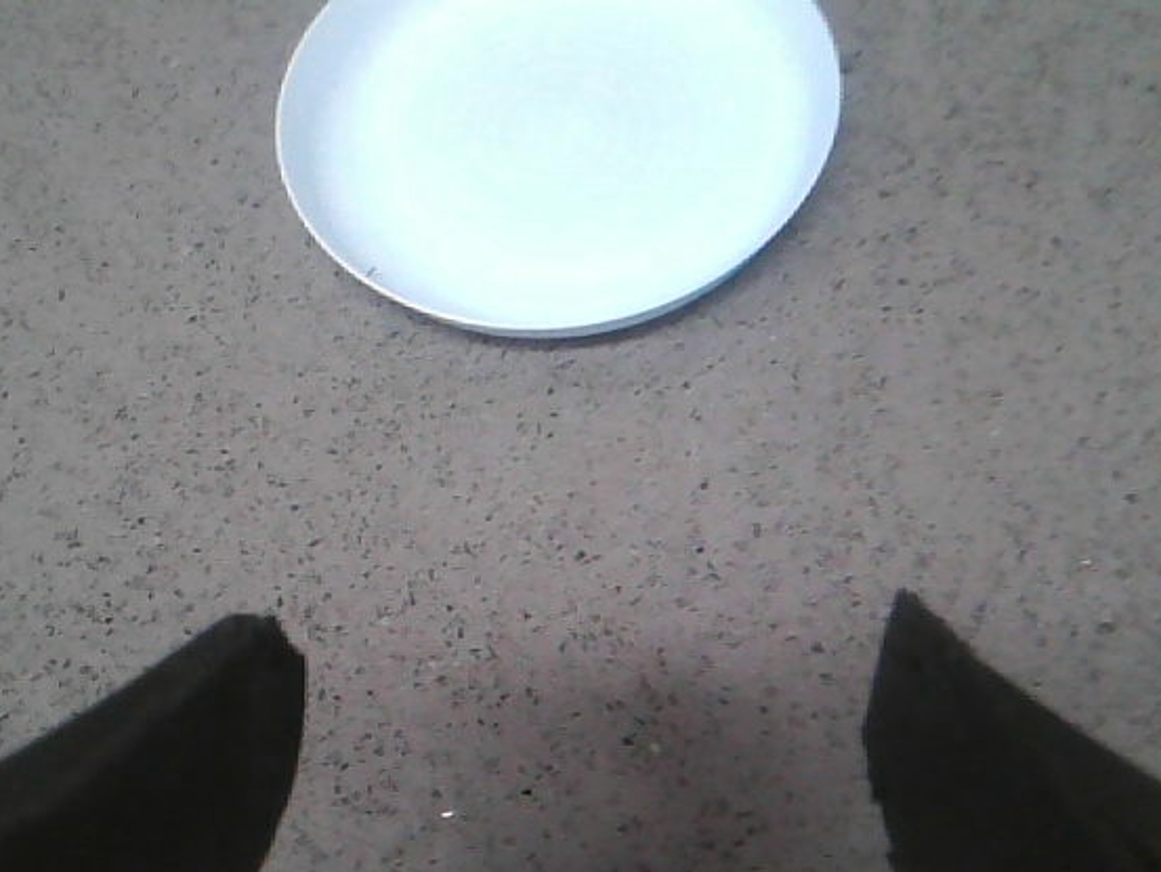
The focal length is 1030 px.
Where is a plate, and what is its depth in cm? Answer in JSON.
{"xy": [538, 169], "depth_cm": 34.7}
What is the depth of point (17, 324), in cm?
33.8
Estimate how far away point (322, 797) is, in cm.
26.5
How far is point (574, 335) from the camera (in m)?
0.305
